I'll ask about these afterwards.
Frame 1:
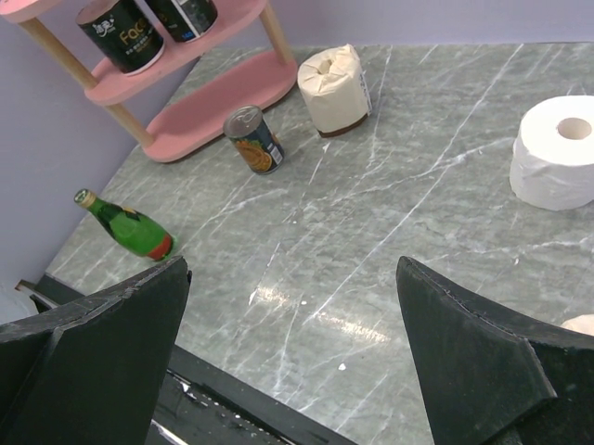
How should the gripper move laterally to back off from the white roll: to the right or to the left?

left

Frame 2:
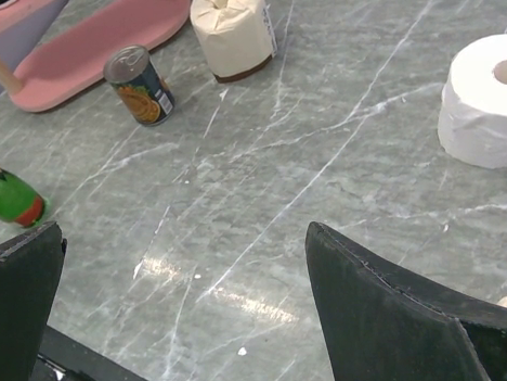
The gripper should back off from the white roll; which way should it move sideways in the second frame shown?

left

